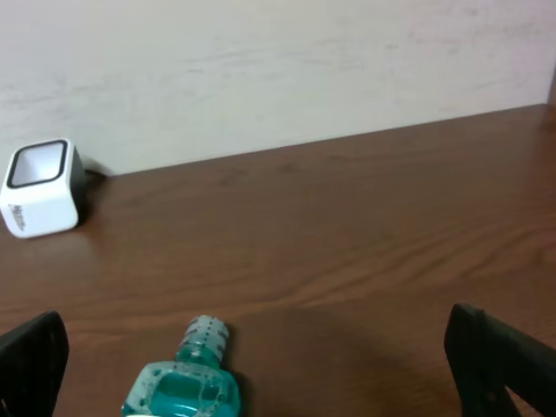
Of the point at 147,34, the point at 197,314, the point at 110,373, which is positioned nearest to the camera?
the point at 110,373

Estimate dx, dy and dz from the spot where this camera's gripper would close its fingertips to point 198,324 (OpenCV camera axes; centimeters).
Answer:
(-5.2, 5.3, 18.4)

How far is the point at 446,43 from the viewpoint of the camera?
0.570m

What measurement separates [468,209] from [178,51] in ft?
1.362

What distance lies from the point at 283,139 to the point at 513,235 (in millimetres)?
343

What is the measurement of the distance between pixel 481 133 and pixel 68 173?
1.886ft

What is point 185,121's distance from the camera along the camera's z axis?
0.562 metres

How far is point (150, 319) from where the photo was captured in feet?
1.047

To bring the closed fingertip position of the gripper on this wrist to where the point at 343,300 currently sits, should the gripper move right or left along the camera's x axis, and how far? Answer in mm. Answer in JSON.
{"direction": "right", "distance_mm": 61}

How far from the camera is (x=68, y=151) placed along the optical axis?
1.546 ft

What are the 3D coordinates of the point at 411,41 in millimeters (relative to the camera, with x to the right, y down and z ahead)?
(193, -243, 559)

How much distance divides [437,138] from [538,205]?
19.7 centimetres

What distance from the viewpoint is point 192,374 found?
23.0 centimetres

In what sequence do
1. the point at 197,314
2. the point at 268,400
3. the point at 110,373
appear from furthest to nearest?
the point at 197,314 > the point at 110,373 > the point at 268,400

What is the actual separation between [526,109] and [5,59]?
2.593 ft

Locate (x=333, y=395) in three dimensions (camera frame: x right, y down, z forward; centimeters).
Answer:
(3.6, 12.2, 24.9)

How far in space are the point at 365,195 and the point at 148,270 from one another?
0.261 meters

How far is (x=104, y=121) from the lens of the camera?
54.1cm

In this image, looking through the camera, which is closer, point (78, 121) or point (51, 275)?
point (51, 275)

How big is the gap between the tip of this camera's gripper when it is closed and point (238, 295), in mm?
244

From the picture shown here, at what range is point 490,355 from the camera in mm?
83

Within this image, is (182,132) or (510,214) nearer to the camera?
(510,214)

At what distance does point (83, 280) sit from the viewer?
1.214 feet

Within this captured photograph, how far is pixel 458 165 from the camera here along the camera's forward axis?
49.9 cm

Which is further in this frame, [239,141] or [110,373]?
[239,141]

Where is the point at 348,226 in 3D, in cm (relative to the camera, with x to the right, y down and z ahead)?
(7.4, 1.9, 40.7)

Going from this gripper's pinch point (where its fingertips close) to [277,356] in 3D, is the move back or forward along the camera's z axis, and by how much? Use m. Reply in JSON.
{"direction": "forward", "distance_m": 0.183}
